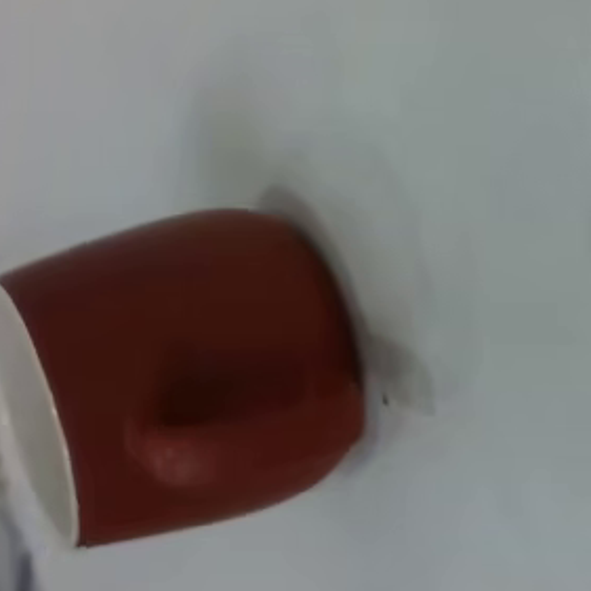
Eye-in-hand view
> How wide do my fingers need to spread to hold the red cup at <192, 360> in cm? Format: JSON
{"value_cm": 11.3}
